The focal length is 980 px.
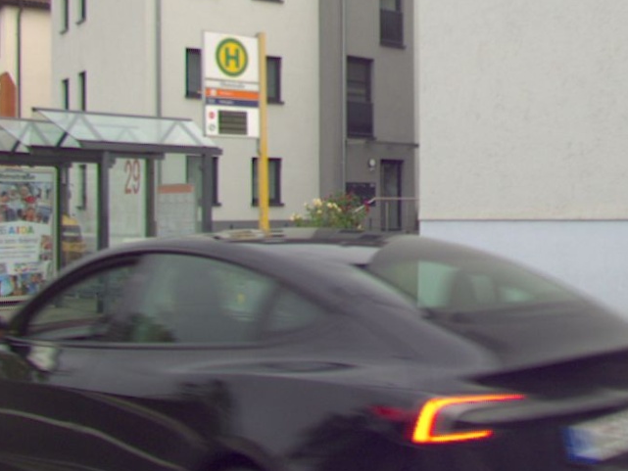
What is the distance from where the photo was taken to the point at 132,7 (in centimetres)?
2692

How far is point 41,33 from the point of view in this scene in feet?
131

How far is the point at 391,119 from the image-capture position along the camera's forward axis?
2940 centimetres

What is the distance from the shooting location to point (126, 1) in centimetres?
2737

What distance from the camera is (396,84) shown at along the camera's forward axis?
96.9 ft

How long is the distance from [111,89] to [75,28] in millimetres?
4330

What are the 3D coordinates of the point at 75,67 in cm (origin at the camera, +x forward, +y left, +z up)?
(3193, 727, 517)

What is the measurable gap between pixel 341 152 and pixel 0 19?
1816 cm

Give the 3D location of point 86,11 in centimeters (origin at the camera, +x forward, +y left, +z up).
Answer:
(3088, 674, 667)

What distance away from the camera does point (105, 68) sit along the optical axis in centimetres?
2916

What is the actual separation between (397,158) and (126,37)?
27.4ft

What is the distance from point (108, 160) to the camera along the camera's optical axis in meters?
13.5

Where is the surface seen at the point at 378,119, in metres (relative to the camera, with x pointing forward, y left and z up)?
(29.09, -1.99, 3.37)

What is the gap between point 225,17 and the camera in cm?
2721

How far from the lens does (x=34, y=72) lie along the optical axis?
131 feet
